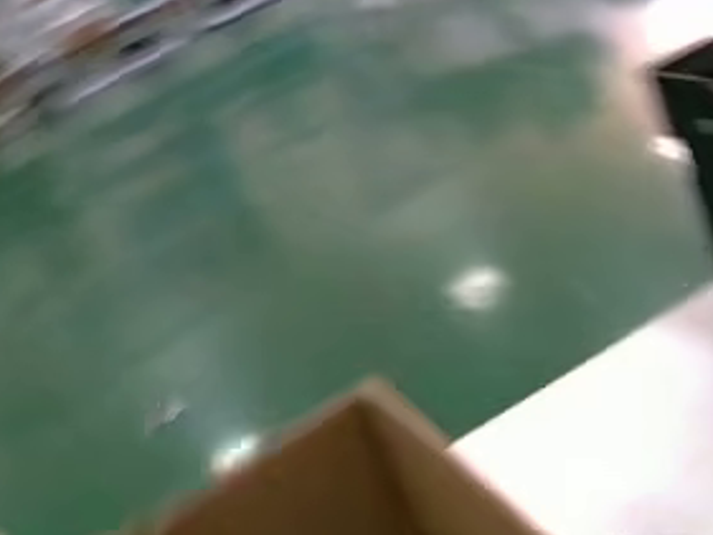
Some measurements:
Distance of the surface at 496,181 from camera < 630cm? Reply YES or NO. YES
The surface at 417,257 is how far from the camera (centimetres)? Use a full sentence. The range from the camera to the surface at 417,257 is 285cm.
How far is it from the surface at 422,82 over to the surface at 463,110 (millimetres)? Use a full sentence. In the real scene, the surface at 422,82 and the surface at 463,110 are separated by 506mm, point to point.
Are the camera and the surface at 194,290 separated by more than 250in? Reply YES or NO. NO
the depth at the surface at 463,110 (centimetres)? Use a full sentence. The distance between the lens and the surface at 463,110 is 365cm.
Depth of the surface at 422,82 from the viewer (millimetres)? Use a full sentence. Measured from the camera, the surface at 422,82 is 4110mm away.
